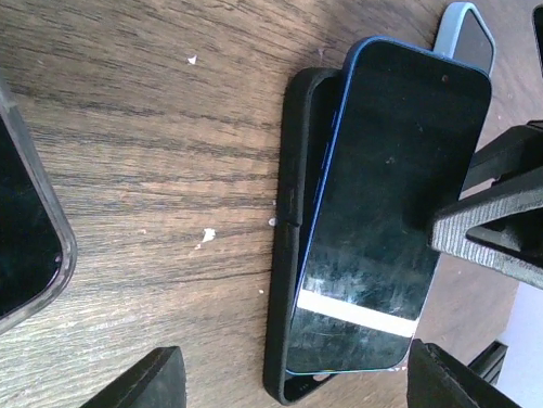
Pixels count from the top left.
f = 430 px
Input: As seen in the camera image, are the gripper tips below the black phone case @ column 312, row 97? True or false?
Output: True.
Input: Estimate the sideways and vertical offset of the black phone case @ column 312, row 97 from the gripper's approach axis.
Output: 0.6 centimetres right and 4.5 centimetres up.
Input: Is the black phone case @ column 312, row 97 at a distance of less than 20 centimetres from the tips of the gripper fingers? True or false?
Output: True.
